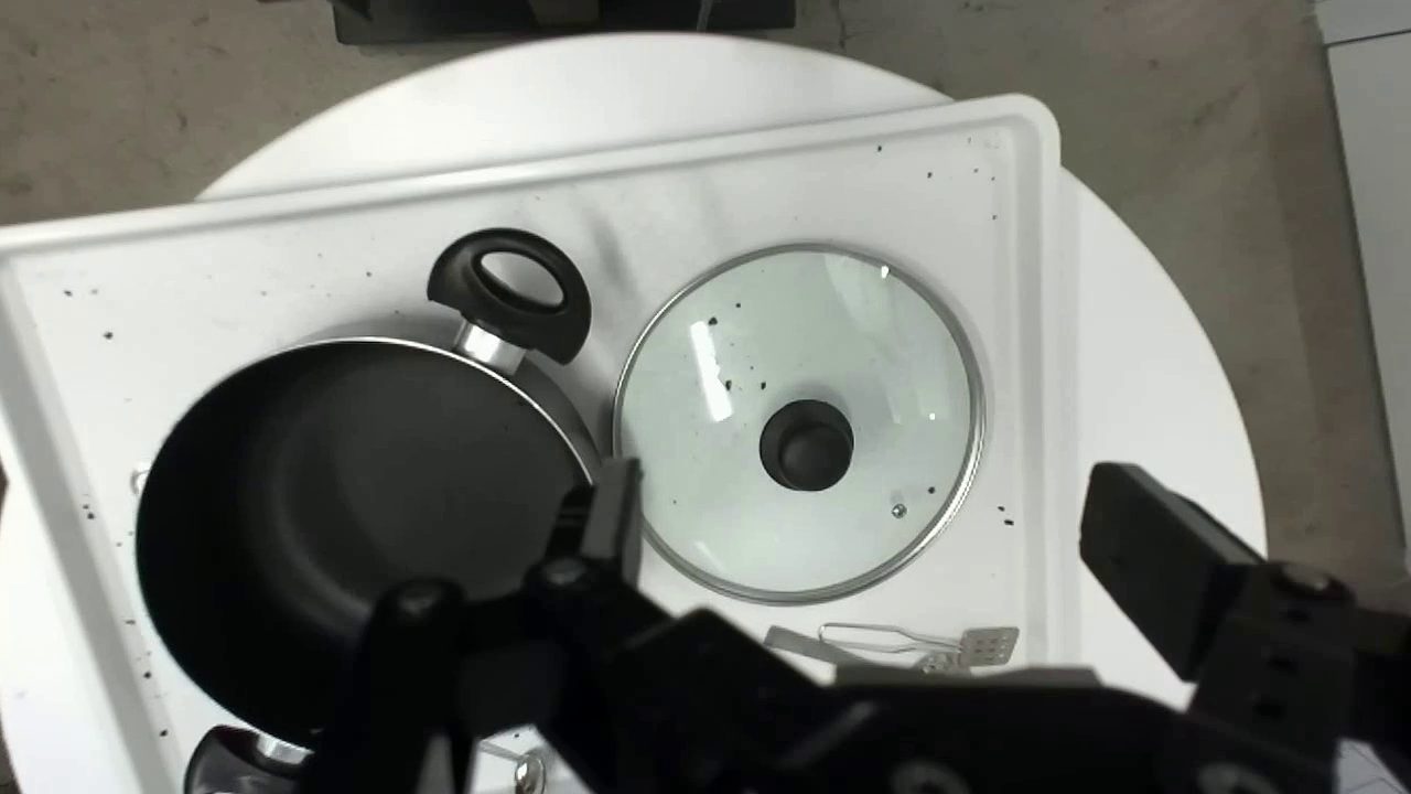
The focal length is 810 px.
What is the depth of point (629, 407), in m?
0.531
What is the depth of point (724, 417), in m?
0.536
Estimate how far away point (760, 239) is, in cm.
51.5
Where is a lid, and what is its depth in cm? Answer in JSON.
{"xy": [800, 411], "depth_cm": 53.0}
